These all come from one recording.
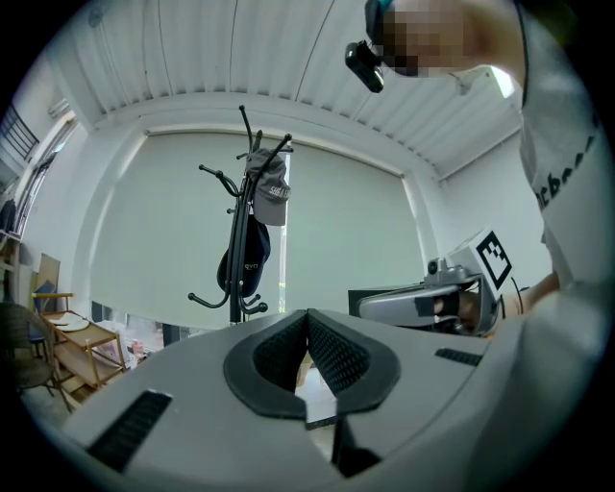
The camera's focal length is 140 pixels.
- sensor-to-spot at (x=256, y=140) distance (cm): 53.2
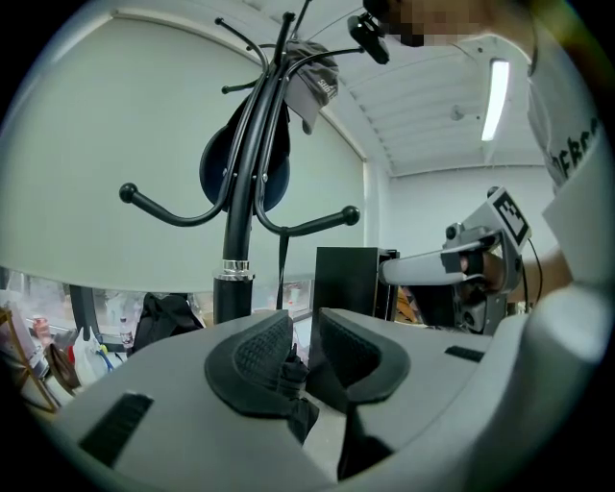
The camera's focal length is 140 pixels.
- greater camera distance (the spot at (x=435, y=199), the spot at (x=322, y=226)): spot at (x=435, y=199)
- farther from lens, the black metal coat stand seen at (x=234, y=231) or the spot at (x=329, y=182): spot at (x=329, y=182)
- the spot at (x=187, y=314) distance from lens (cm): 50.7
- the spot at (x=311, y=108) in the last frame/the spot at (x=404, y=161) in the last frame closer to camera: spot at (x=311, y=108) in the last frame
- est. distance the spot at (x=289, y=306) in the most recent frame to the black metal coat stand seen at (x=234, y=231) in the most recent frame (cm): 106.5
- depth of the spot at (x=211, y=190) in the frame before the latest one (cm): 102.1
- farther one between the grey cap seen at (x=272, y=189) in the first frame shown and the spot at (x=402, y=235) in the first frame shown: spot at (x=402, y=235) in the first frame shown
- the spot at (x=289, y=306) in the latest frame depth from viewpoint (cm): 109.1
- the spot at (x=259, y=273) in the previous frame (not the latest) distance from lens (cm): 40.9
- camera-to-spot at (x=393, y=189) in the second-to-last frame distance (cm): 176.9
